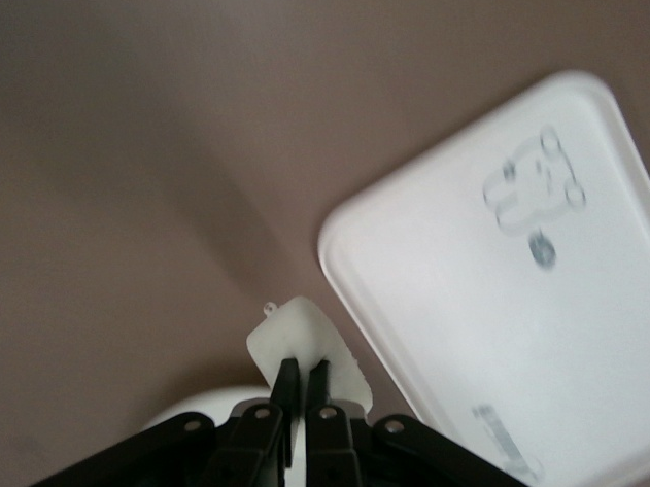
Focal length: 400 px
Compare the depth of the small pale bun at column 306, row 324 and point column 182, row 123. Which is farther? Point column 182, row 123
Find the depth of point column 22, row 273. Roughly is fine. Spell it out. Two hundred seventy-seven millimetres
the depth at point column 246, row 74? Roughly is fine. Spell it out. Two hundred fifty-eight millimetres
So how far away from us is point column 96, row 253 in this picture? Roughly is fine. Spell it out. Two hundred seventy-six millimetres
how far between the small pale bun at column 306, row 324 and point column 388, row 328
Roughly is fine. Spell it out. One hundred forty-two millimetres
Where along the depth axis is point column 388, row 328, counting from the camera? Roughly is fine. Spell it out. Two hundred ninety-one millimetres
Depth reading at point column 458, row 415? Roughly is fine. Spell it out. Three hundred eight millimetres
